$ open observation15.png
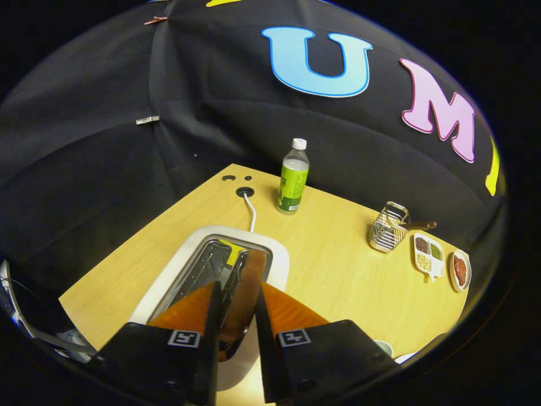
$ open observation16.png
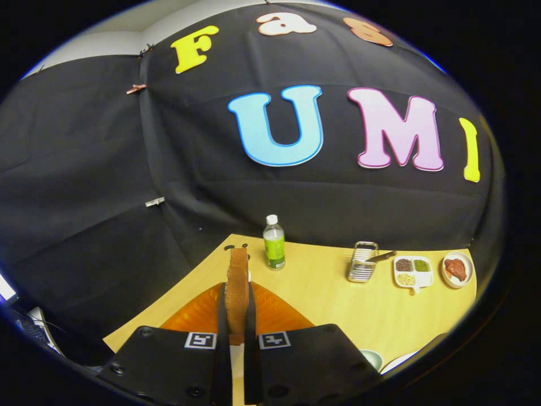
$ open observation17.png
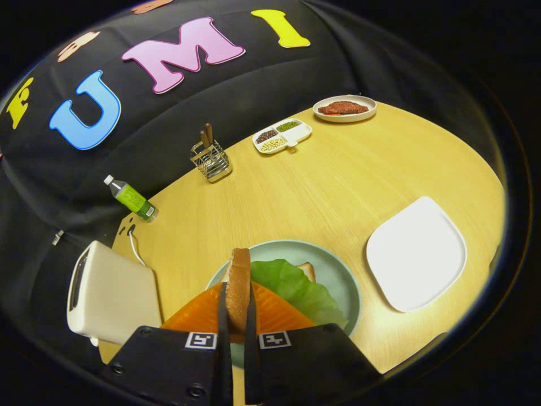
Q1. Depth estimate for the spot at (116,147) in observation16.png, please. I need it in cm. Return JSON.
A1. {"answer_cm": 60.2}

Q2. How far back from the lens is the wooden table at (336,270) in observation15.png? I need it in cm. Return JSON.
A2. {"answer_cm": 34.9}

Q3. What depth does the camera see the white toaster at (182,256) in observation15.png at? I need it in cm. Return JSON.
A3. {"answer_cm": 17.2}

